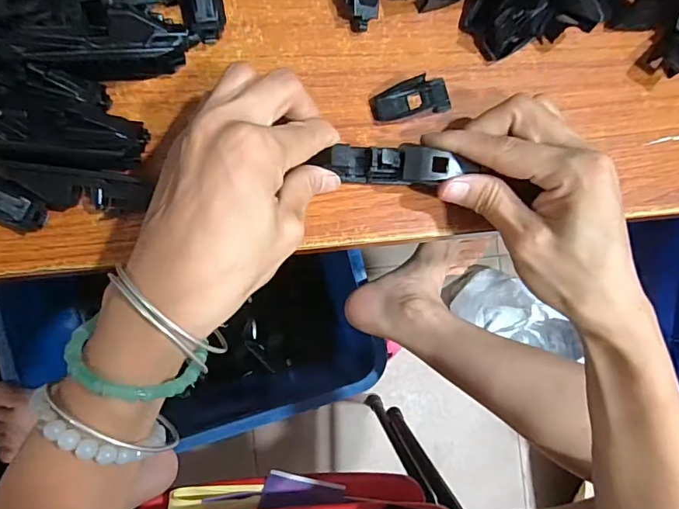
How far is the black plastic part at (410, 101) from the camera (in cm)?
25.0
